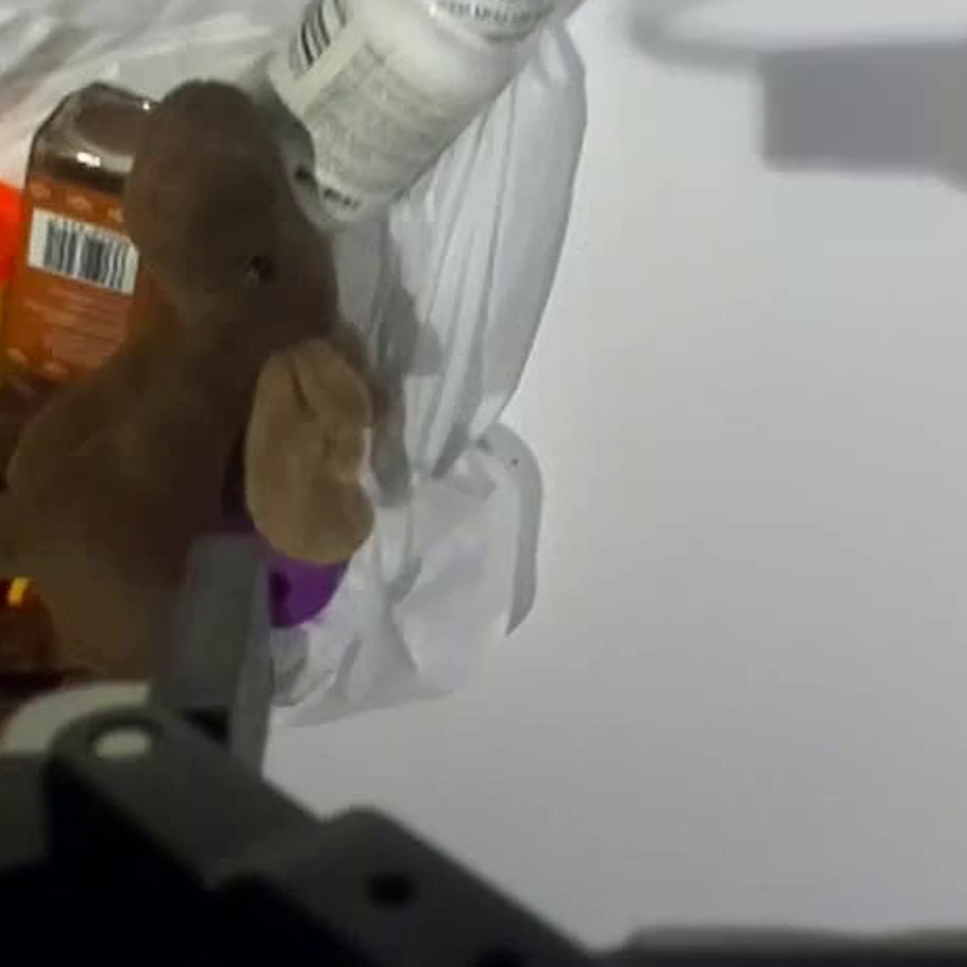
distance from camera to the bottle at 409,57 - 38.0 centimeters
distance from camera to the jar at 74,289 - 42.5 centimeters
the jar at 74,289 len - 8.3 centimeters
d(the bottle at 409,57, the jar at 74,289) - 11.6 centimeters
